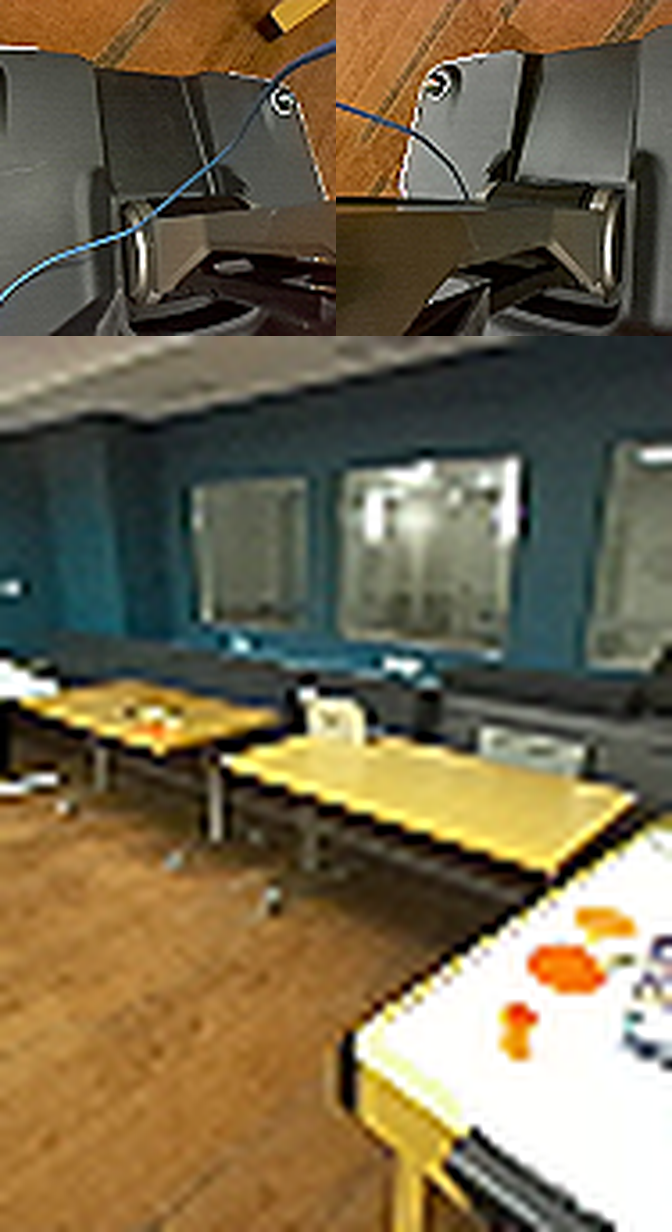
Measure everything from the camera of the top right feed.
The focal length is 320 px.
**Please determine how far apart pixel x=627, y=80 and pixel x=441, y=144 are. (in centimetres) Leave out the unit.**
33.2

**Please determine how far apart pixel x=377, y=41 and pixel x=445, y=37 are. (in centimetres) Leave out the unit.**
29.6

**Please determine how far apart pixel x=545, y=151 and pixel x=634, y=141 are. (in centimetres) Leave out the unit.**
14.8

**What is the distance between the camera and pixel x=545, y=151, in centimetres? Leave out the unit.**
51.3

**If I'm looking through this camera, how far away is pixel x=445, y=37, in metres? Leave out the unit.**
1.003

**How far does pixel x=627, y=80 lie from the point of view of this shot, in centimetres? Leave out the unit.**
46.8

